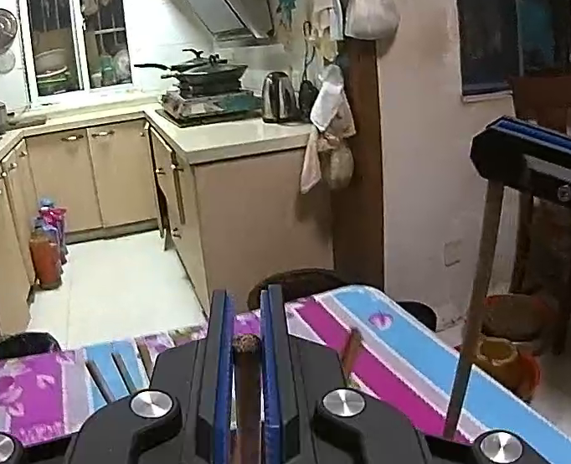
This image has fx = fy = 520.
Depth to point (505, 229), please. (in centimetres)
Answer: Depth: 199.0 cm.
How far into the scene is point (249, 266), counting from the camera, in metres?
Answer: Estimated at 1.944 m.
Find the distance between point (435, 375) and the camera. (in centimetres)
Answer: Somewhere near 63.8 cm.
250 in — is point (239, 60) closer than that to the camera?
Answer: Yes
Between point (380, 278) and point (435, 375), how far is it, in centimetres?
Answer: My estimate is 119.2 cm.
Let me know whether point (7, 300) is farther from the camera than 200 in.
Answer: No
